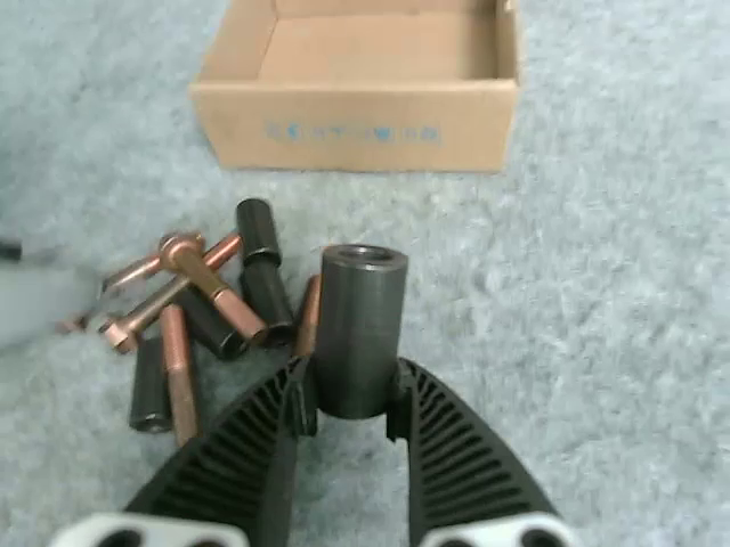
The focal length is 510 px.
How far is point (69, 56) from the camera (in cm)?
35.5
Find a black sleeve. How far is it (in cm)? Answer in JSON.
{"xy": [362, 326], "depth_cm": 10.8}
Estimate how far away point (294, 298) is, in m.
0.230
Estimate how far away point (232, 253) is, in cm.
24.5
